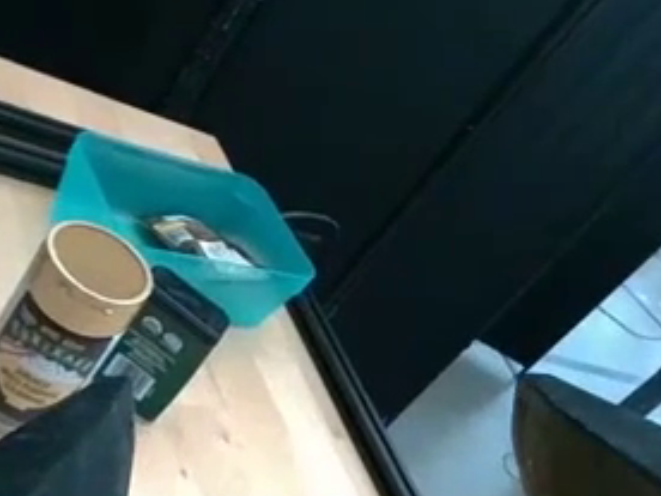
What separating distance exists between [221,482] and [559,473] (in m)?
0.405

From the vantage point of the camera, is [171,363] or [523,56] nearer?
[171,363]

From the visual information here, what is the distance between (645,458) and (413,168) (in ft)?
4.950

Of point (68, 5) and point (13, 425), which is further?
point (68, 5)

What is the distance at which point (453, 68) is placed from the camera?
4.751 feet

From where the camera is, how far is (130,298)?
381mm

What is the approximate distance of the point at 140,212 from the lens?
0.629 m

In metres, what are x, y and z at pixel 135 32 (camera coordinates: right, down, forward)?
(-0.334, -0.365, 1.293)

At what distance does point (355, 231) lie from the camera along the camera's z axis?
1.638 m

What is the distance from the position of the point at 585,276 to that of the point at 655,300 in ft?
7.018

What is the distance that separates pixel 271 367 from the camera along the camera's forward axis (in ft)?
1.956

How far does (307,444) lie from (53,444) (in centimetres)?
48.9

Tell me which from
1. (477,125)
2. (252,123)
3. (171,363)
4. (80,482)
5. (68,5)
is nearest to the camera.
(80,482)

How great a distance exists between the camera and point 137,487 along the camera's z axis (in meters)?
0.424

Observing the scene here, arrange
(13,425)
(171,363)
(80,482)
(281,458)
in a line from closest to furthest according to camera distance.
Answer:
(80,482), (13,425), (171,363), (281,458)

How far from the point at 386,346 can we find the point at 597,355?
211.3 cm

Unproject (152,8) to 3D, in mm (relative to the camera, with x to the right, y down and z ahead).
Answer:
(-300, -399, 1276)

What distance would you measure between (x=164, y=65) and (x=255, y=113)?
18.1 cm

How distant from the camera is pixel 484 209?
171.5cm

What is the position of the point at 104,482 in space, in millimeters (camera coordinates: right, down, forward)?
(-27, 28, 88)

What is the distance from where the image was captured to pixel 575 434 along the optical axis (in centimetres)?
9.1

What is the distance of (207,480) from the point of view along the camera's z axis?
46.4cm
